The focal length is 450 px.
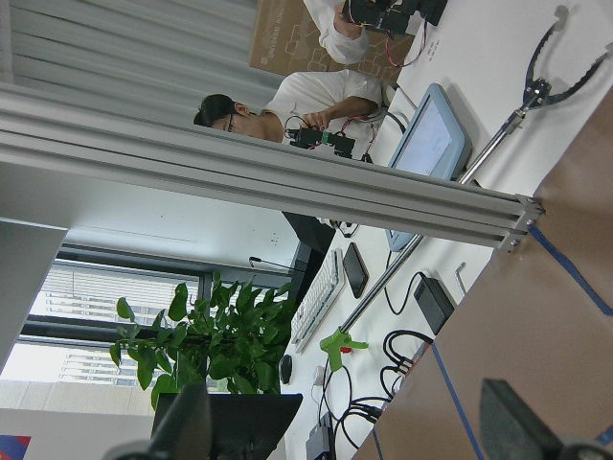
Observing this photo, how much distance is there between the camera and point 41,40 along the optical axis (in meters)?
2.980

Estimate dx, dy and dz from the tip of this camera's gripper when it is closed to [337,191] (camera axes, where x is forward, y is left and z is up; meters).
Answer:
(0.283, -0.017, 0.096)

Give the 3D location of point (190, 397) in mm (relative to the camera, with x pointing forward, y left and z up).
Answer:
(133, 35, -50)

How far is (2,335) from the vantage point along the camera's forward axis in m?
2.874

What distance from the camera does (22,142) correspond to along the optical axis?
14.63 inches

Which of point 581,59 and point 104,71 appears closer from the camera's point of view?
point 581,59

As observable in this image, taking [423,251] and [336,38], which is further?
[336,38]

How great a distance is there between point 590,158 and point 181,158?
15.89 inches

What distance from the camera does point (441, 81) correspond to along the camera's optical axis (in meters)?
0.920

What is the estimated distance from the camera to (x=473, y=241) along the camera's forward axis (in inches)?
20.12

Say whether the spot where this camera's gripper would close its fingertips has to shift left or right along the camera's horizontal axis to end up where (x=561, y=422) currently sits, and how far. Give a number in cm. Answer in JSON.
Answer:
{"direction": "right", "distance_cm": 23.8}

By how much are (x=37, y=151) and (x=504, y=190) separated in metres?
0.611

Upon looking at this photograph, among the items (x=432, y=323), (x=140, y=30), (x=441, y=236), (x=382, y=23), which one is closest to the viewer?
(x=441, y=236)

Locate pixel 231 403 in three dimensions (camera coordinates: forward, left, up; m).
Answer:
(0.976, 0.169, -0.381)

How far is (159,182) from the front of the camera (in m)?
0.414

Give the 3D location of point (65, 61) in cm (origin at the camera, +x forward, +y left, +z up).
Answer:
(306.7, 167.8, 116.3)

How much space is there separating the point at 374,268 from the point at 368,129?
41.7cm

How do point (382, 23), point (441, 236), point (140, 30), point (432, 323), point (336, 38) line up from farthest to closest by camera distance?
point (140, 30) → point (336, 38) → point (382, 23) → point (432, 323) → point (441, 236)

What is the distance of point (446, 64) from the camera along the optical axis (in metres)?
0.906

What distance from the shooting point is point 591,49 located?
566 mm

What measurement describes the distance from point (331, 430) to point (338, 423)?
0.083 meters

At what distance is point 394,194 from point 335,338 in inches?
23.57

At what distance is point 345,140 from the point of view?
3.819 ft

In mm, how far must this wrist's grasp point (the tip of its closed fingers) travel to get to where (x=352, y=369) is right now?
989

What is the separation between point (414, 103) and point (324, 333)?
708 millimetres

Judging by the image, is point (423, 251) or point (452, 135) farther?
point (423, 251)

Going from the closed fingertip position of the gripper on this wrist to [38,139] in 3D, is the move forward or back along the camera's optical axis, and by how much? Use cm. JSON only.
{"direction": "forward", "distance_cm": 21.3}
